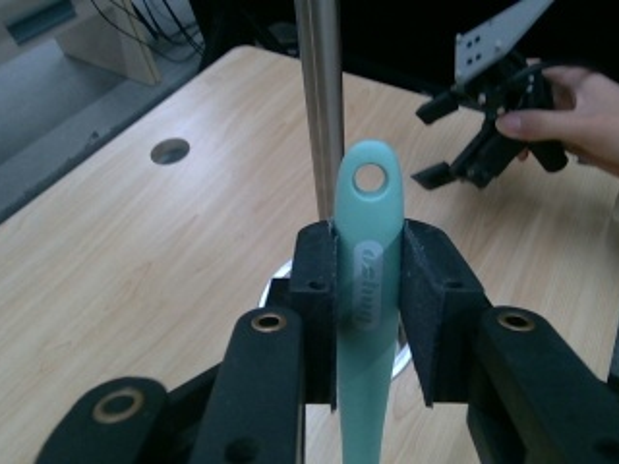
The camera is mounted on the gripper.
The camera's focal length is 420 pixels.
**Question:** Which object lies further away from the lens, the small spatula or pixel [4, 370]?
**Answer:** pixel [4, 370]

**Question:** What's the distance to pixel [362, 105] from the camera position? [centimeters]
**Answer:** 55.8

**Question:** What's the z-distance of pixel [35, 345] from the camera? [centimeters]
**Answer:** 38.6

